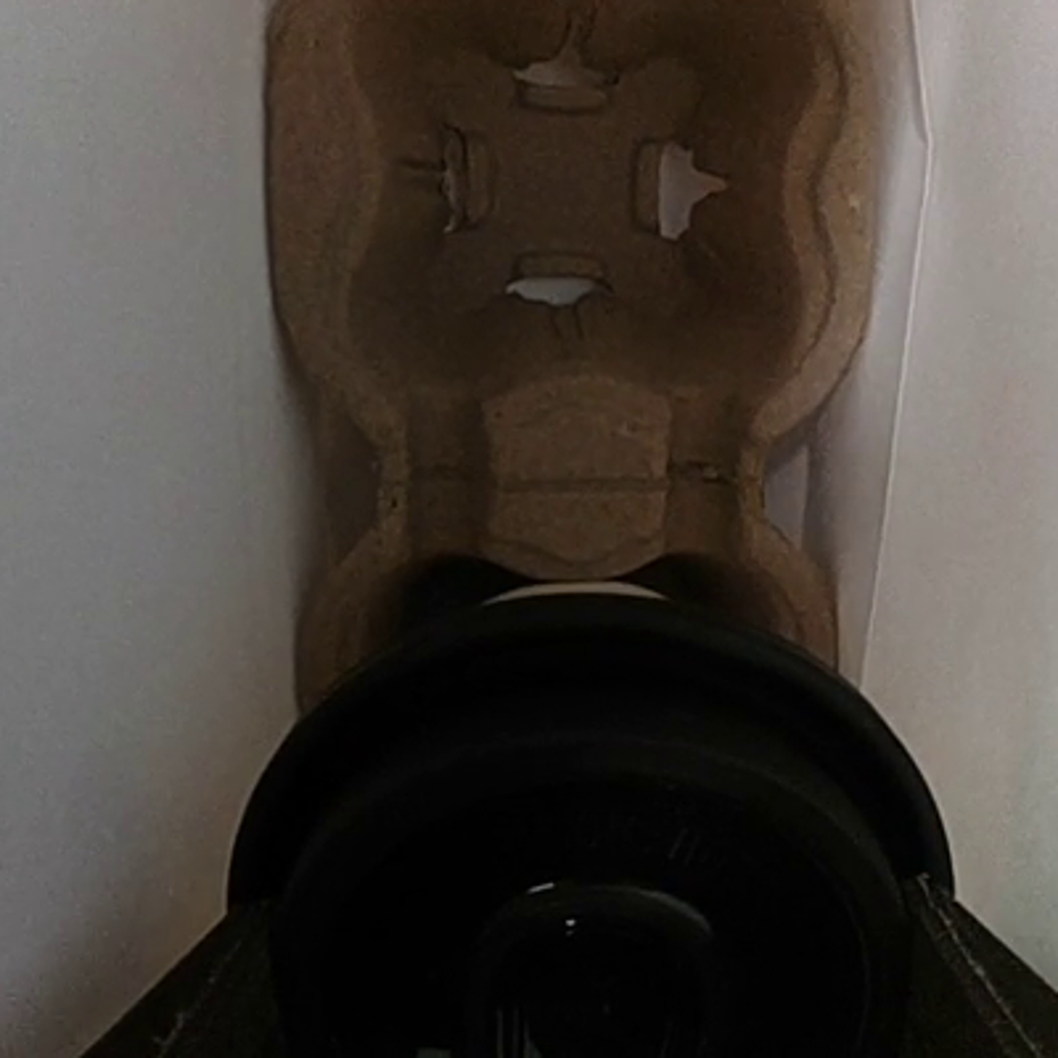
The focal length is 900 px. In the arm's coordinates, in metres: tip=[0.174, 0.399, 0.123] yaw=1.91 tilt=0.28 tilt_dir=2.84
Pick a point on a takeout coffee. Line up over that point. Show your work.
Takeout coffee: at (591, 826)
Spot straight below the gripper: (593, 949)
Offset right in the image ≈ -0.001 m
Offset up in the image ≈ 0.025 m
Image right, in the arm's axes = (cos(yaw), sin(yaw)) = (cos(1.91), sin(1.91)) = (-0.333, 0.943)
Image up, in the arm's axes = (-sin(yaw), cos(yaw)) = (-0.943, -0.333)
Move = offset right × image right + offset up × image up = -0.001 × (-0.333, 0.943) + 0.025 × (-0.943, -0.333) = (-0.023, -0.009) m
Target = tip + move = (0.174, 0.399) + (-0.023, -0.009) = (0.151, 0.390) m
Length of the move = √((-0.023)² + (-0.009)²) = 0.025 m
Lined up already (within 0.02 m)? 0.025 ≥ 0.02, so no
